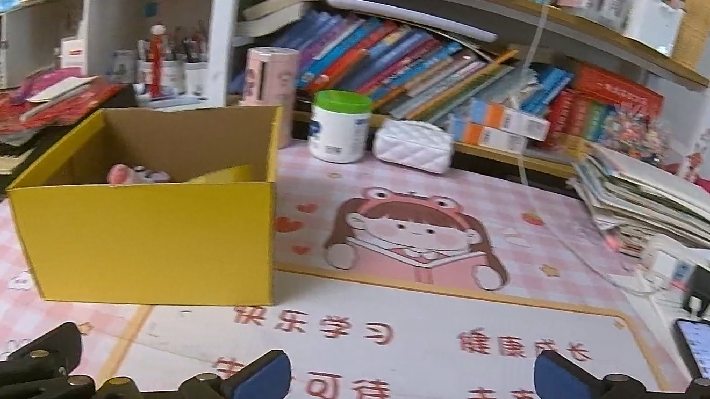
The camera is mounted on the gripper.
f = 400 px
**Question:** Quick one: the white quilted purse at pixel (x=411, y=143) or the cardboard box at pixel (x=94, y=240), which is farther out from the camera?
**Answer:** white quilted purse

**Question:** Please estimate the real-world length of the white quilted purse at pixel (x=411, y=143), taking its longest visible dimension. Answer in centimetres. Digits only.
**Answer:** 12.6

